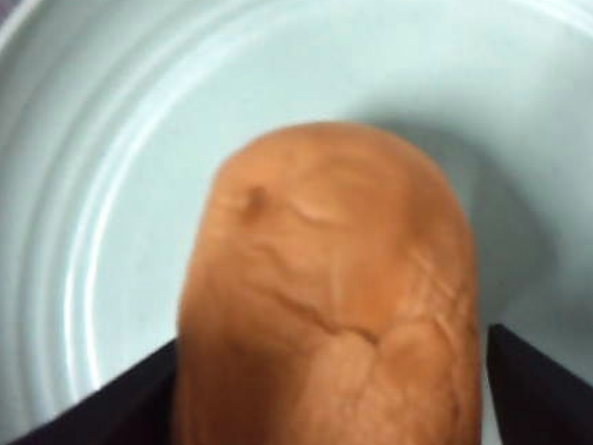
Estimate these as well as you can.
Which one is less deep in the scene, the spot at pixel (537,207) or the spot at pixel (255,180)? Answer: the spot at pixel (255,180)
Tell me how far into the scene the spot at pixel (383,324) sits, measured from the camera. Answer: 8.6 cm
Camera-wise, the spot at pixel (592,97) or the spot at pixel (190,440), which is closer? Answer: the spot at pixel (190,440)
How far away from the viewer does the spot at pixel (97,422) sit? Answer: 8.9 cm
